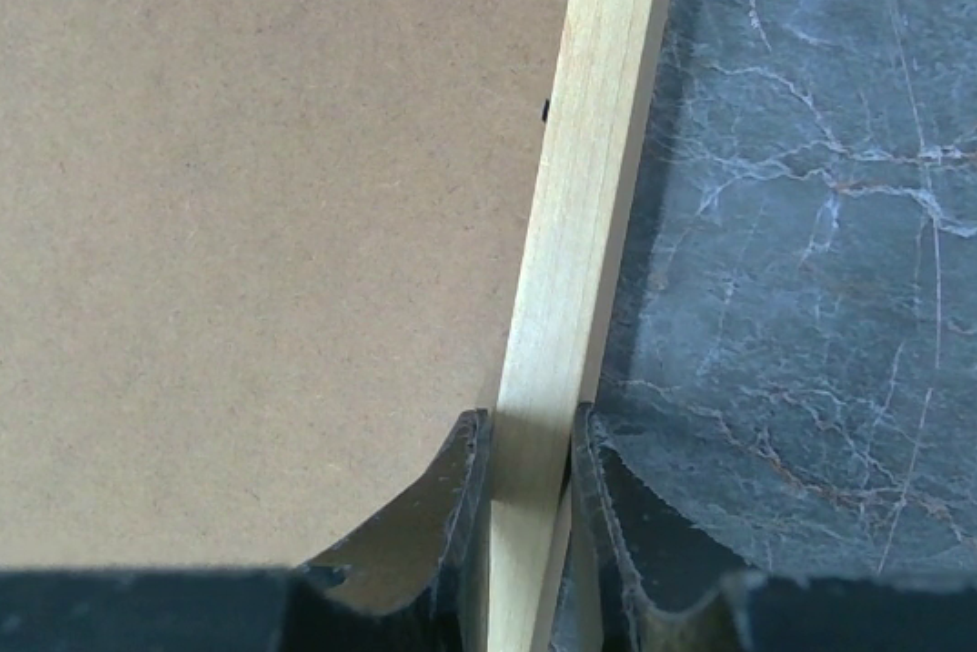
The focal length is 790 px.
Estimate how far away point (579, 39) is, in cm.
14.0
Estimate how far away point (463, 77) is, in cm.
15.5
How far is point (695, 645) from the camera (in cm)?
4.2
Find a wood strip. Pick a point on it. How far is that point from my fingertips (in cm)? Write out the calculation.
Where the fingertips would meet: at (535, 428), depth ≈ 15.0 cm
Wood strip: at (572, 255), depth ≈ 14.3 cm
Forward = object depth - fingertip depth = 14.3 - 15.0 = -0.7 cm
Right of the fingertips ≈ 0.7 cm
Down from the fingertips ≈ -3.2 cm
Total distance = sqrt(forward^2 + right^2 + down^2) = sqrt((-0.7)^2 + 0.7^2 + (-3.2)^2) = 3.3 cm
